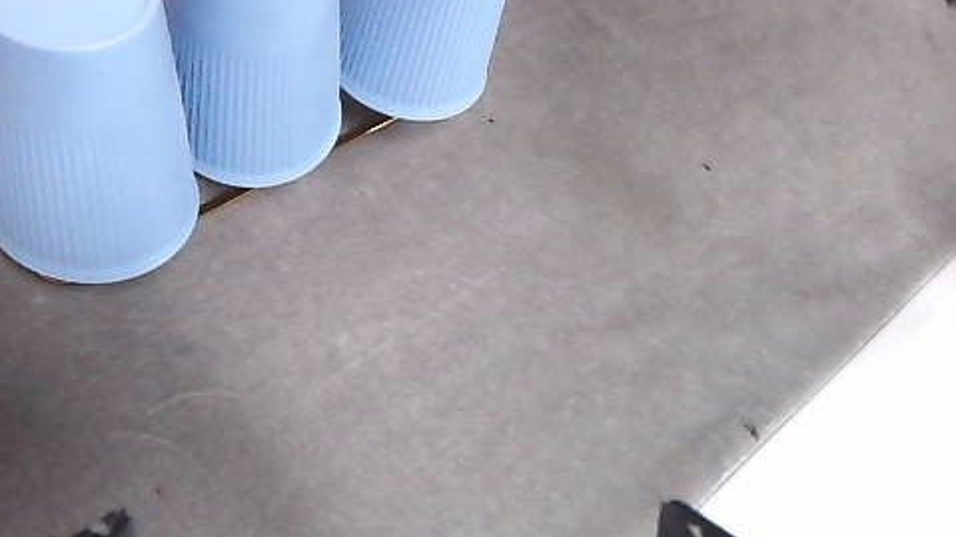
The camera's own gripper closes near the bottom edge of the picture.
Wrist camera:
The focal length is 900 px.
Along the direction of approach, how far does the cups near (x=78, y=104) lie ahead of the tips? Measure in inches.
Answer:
7 inches in the pointing direction.
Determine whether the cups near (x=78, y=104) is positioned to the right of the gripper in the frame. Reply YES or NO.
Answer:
NO
